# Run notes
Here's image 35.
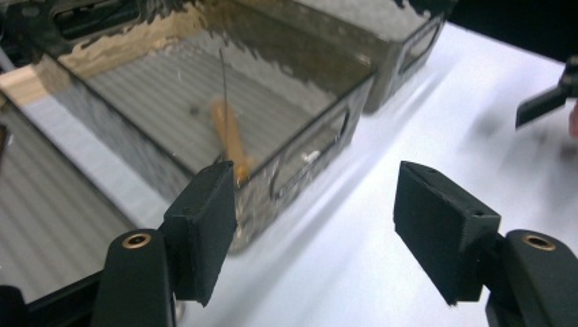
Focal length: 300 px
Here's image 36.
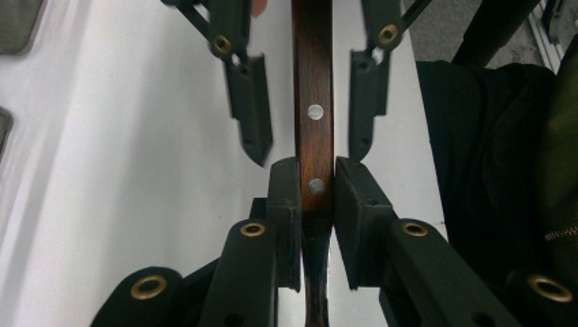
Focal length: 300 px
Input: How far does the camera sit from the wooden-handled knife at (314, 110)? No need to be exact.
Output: approximately 9 cm
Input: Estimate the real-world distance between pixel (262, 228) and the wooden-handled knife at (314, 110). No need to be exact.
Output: approximately 4 cm
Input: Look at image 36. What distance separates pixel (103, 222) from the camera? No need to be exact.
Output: approximately 17 cm
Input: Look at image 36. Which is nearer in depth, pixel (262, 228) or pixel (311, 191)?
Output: pixel (262, 228)
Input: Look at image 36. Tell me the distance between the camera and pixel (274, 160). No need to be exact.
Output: approximately 18 cm
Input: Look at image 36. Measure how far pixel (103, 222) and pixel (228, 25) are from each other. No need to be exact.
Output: approximately 14 cm
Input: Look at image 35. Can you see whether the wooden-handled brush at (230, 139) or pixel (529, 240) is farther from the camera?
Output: the wooden-handled brush at (230, 139)
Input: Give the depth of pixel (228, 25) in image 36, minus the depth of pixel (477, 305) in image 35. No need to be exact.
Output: -9 cm
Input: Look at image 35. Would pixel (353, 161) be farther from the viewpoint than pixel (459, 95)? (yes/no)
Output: no
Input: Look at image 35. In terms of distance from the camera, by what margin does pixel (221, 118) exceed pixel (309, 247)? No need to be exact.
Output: approximately 7 cm
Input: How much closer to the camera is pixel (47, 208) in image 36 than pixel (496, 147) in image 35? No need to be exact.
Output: 12 cm
